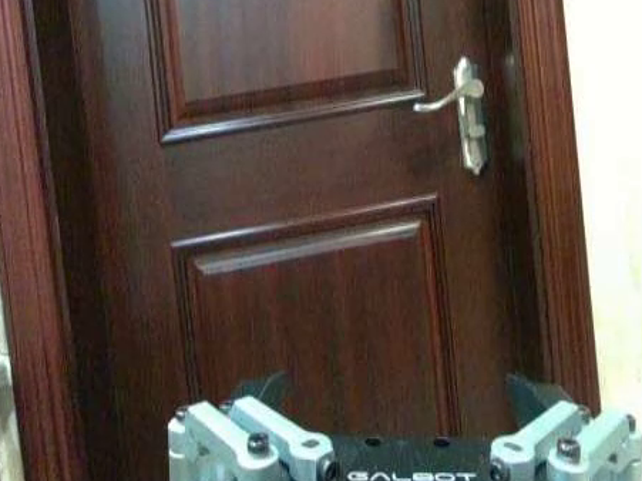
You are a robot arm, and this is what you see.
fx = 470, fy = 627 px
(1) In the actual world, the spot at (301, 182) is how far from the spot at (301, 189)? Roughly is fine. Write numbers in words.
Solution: Nine millimetres.
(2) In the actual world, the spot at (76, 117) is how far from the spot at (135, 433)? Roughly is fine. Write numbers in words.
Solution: Three hundred eighty-two millimetres.
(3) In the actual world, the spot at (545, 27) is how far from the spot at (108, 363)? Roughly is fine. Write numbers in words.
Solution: Seven hundred sixty-seven millimetres.
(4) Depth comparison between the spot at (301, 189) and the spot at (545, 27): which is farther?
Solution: The spot at (301, 189).
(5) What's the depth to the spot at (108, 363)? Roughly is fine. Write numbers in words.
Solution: Seven hundred seventy millimetres.
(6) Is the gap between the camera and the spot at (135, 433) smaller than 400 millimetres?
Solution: No.
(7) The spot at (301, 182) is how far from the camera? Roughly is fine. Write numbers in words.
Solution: Seven hundred seventy millimetres.
